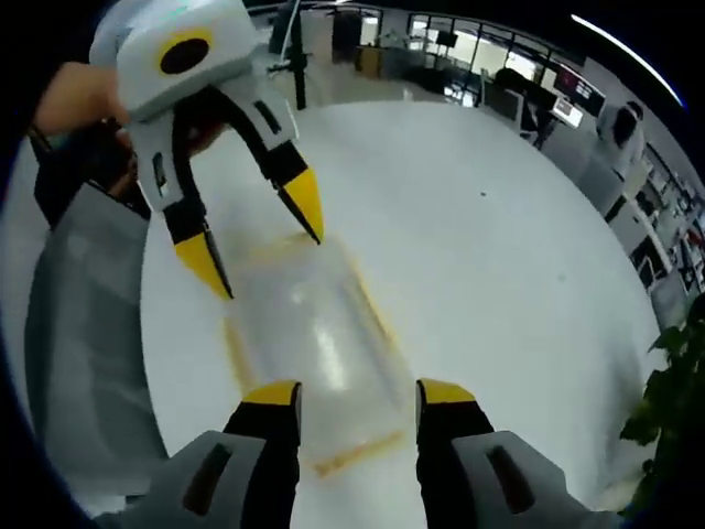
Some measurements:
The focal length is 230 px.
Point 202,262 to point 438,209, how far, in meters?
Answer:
About 0.326m.
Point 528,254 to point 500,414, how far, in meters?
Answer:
About 0.259m.
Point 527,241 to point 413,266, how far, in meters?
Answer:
About 0.237m.
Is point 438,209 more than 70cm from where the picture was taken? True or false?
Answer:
false
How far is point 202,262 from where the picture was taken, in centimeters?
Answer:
That's 11.6cm.
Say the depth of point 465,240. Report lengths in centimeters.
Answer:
It's roughly 31.0cm from the lens.
